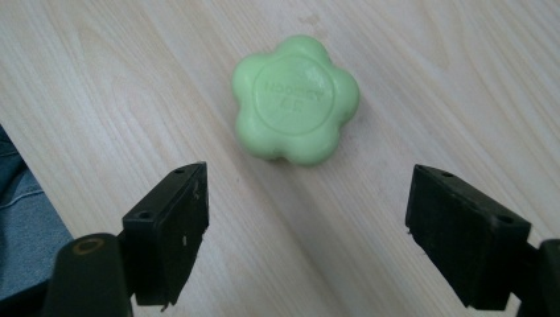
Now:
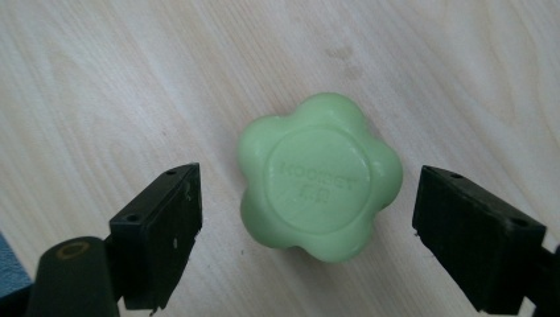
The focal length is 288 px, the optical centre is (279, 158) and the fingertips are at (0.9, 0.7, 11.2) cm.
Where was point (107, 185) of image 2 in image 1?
[133, 145]
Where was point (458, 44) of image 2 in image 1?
[400, 10]
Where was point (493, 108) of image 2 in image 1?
[431, 57]
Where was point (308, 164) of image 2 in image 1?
[286, 83]
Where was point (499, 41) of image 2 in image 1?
[431, 7]
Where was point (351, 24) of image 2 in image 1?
out of view
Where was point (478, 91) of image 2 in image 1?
[419, 44]
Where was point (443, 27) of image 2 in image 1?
out of view
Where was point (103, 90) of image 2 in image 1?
[123, 56]
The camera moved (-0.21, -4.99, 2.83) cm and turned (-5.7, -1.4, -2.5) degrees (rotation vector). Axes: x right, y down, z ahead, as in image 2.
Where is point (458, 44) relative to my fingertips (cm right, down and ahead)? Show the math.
Match in image 1: (400, 10)
Lens distortion: small
Corrected for the turn = (400, 10) rotated by (5.7, 1.4, 2.5) degrees = (423, -24)
Parallax in y = -24 - 44 = -68 px
Pixels from centre = -24 - 158 = -182 px
Depth = (focal length * move down - pixels from centre * move ahead) / parallax = (288 * (-4.99) - (-182) * 2.83) / (-68) = (-1437.12 - (-515.06)) / (-68) = -922.06 / (-68) = 13.6 cm
Right of the camera = (x - centre x) * depth / focal length = (458 - 279) * 13.6 / 288 = 8.5 cm
Down from the camera = (y - centre y) * depth / focal length = (44 - 158) * 13.6 / 288 = -5.4 cm
From the fingertips = (right, down, depth) - fingertips = (8.5, -5.4, 13.6) - (0.9, 0.7, 11.2) = (7.6, -6.1, 2.4) cm
If I closed now, would that point be between the fingertips? no
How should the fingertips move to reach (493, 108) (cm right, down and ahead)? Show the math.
Match in image 1: (431, 57)
Lens distortion: small
Corrected for the turn = (431, 57) rotated by (5.7, 1.4, 2.5) degrees = (452, 29)
Parallax in y = 29 - 108 = -79 px
Pixels from centre = 29 - 158 = -129 px
Depth = (focal length * move down - pixels from centre * move ahead) / parallax = (288 * (-4.99) - (-129) * 2.83) / (-79) = (-1437.12 - (-365.07)) / (-79) = -1072.05 / (-79) = 13.6 cm
Right of the camera = (x - centre x) * depth / focal length = (493 - 279) * 13.6 / 288 = 10.1 cm
Down from the camera = (y - centre y) * depth / focal length = (108 - 158) * 13.6 / 288 = -2.4 cm
From the fingertips = (right, down, depth) - fingertips = (10.1, -2.4, 13.6) - (0.9, 0.7, 11.2) = (9.2, -3.1, 2.4) cm
If I closed now, would that point be between the fingertips? no
